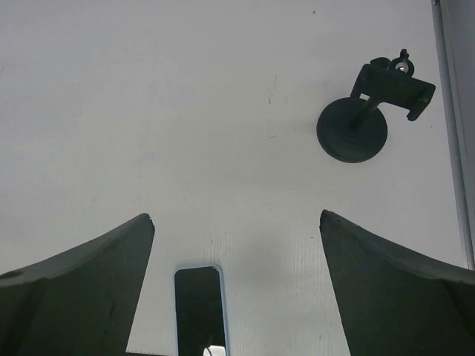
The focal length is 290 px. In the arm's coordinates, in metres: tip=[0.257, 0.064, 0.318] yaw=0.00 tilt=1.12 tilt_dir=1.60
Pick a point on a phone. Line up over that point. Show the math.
Phone: pixel (198, 293)
Where the gripper would land: (251, 239)
Error right in the image: about -0.080 m
Error up in the image: about -0.077 m
Image right, in the arm's axes = (cos(yaw), sin(yaw)) = (cos(0.00), sin(0.00)) = (1.000, 0.000)
Image up, in the arm's axes = (-sin(yaw), cos(yaw)) = (0.000, 1.000)
Move = error right * image right + error up * image up = -0.080 * (1.000, 0.000) + (-0.077) * (0.000, 1.000) = (-0.080, -0.077) m
Goal = tip + move = (0.257, 0.064) + (-0.080, -0.077) = (0.177, -0.013) m
Length of the move = sqrt((-0.080)^2 + (-0.077)^2) = 0.111 m
Lined up already (within 0.02 m)? 0.111 >= 0.02, so no
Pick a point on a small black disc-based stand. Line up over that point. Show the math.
Small black disc-based stand: pixel (352, 127)
Where the gripper would land: (251, 239)
Error right in the image: about 0.162 m
Error up in the image: about 0.170 m
Image right, in the arm's axes = (cos(yaw), sin(yaw)) = (cos(0.00), sin(0.00)) = (1.000, 0.000)
Image up, in the arm's axes = (-sin(yaw), cos(yaw)) = (0.000, 1.000)
Move = error right * image right + error up * image up = 0.162 * (1.000, 0.000) + 0.170 * (0.000, 1.000) = (0.162, 0.170) m
Goal = tip + move = (0.257, 0.064) + (0.162, 0.170) = (0.419, 0.234) m
Length of the move = sqrt(0.162^2 + 0.170^2) = 0.235 m
Lined up already (within 0.02 m)? 0.235 >= 0.02, so no
